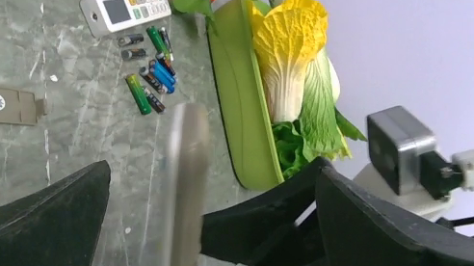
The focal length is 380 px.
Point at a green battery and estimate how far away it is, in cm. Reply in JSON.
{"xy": [133, 82], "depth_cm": 37.7}
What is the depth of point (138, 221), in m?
0.35
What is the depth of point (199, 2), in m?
0.54
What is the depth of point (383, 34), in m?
0.81
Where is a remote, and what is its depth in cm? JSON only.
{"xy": [116, 11], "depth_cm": 35.3}
